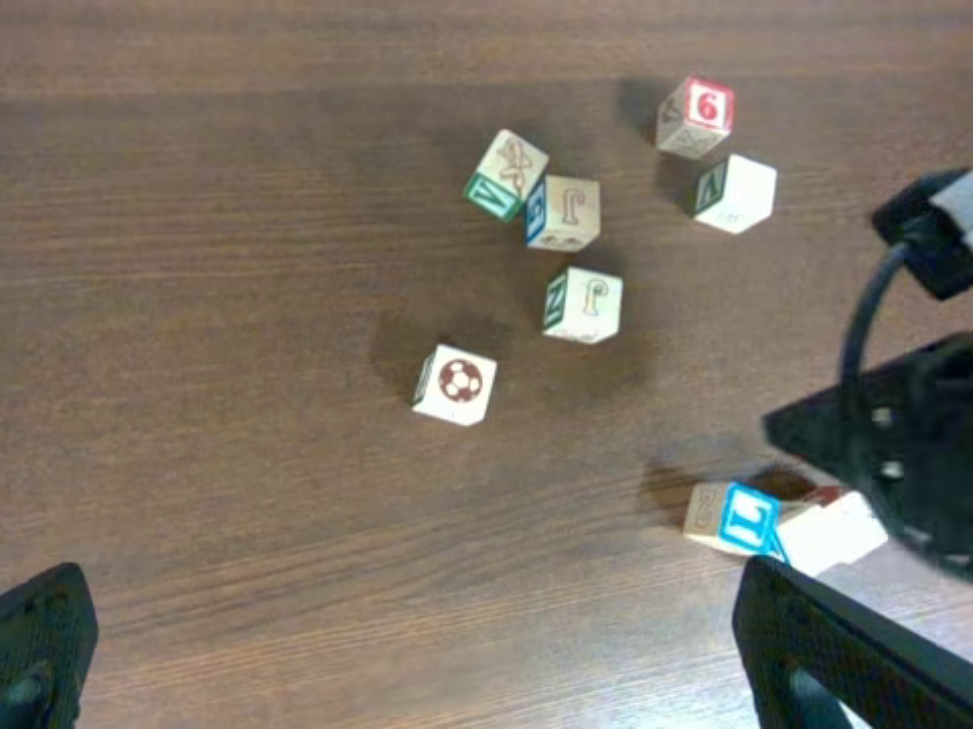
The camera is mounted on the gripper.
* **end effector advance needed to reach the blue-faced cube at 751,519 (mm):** 197
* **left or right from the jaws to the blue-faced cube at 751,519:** right
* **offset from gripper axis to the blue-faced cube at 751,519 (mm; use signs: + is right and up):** (171, -146)
